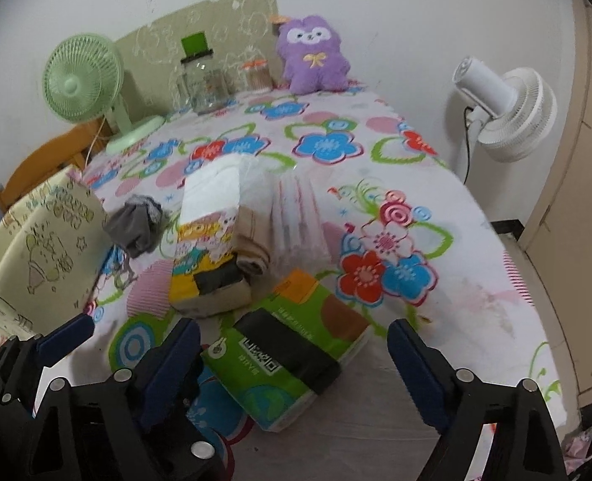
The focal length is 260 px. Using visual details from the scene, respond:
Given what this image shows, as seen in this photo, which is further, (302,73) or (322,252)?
(302,73)

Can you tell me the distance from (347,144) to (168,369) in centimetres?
28.0

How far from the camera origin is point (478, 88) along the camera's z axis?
398 millimetres

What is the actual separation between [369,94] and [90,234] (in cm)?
48.5

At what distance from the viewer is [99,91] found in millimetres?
337

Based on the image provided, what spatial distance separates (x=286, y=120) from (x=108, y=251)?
0.30m

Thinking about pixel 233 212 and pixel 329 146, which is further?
pixel 329 146

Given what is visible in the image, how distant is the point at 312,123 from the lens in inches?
13.33

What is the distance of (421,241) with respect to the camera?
0.563ft

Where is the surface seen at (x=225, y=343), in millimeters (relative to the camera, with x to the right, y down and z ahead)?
(-34, 50, 115)

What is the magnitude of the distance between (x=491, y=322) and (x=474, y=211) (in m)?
0.10

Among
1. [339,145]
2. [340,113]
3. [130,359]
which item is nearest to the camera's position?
[130,359]

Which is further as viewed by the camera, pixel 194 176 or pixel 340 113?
pixel 340 113

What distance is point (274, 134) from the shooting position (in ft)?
1.08

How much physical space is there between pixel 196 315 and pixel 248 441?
3.32 inches

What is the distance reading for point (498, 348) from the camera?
0.353ft

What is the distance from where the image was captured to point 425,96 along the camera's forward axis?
1.889 feet

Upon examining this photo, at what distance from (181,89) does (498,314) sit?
0.75 metres

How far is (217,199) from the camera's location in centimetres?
20.2

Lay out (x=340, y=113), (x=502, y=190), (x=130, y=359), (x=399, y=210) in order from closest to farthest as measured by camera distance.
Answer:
(x=130, y=359), (x=399, y=210), (x=340, y=113), (x=502, y=190)

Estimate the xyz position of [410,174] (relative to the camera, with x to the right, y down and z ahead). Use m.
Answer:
(0.111, -0.065, 0.227)

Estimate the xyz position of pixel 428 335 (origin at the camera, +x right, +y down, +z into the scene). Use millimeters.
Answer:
(75, 53, 125)

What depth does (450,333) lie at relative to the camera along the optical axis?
0.402 feet
